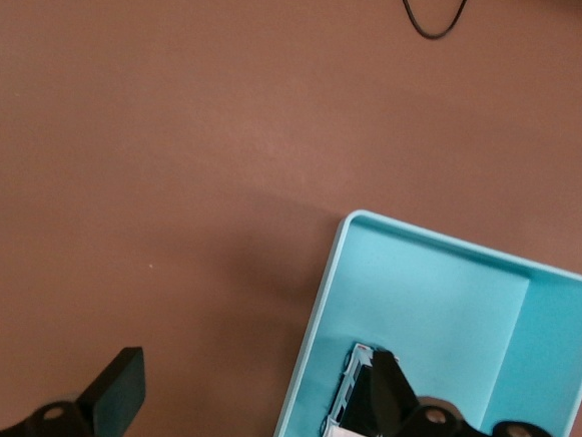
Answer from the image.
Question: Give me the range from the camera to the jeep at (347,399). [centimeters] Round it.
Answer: about 39 cm

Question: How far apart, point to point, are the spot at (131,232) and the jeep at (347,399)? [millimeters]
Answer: about 290 mm

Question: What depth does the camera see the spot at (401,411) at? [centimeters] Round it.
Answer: about 11 cm

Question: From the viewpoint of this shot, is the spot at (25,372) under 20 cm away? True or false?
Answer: false

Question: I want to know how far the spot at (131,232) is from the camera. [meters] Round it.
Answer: about 0.43 m

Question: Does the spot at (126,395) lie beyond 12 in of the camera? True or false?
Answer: false

